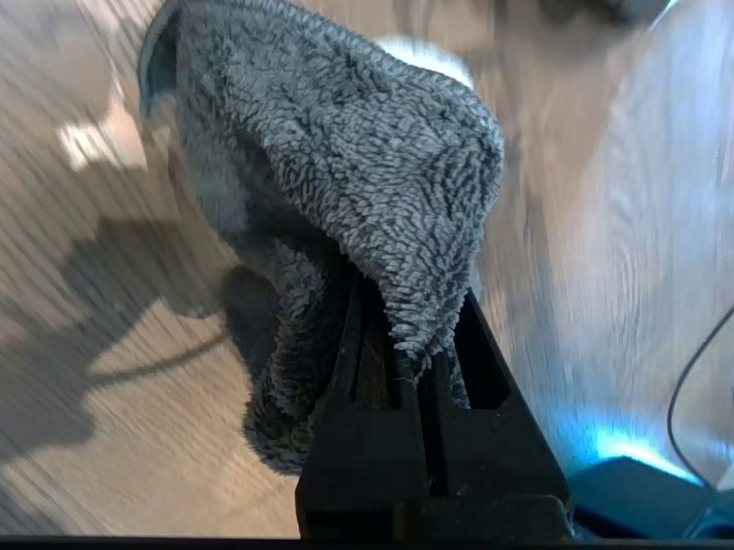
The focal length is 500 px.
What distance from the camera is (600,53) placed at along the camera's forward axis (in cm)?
43.1

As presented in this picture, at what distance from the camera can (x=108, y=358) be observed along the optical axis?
0.830 ft

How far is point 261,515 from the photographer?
0.342 m

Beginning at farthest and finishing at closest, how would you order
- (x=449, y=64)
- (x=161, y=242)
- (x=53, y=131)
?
(x=449, y=64)
(x=161, y=242)
(x=53, y=131)

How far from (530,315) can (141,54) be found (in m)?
0.381

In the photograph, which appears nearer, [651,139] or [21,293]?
[21,293]

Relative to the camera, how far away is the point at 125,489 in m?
0.274

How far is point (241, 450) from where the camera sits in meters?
0.319

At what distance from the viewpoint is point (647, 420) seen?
684 millimetres

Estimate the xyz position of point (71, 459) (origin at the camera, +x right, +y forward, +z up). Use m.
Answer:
(-0.153, 0.253, -0.096)

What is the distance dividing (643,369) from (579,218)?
289 mm

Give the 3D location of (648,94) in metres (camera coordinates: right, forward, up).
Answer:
(0.278, 0.490, 0.178)

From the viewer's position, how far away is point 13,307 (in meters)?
0.222

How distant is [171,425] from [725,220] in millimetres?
725

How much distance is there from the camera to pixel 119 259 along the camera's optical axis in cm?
24.5

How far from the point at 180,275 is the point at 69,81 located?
104 millimetres

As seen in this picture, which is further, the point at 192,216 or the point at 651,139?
the point at 651,139

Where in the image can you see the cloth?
[332,176]
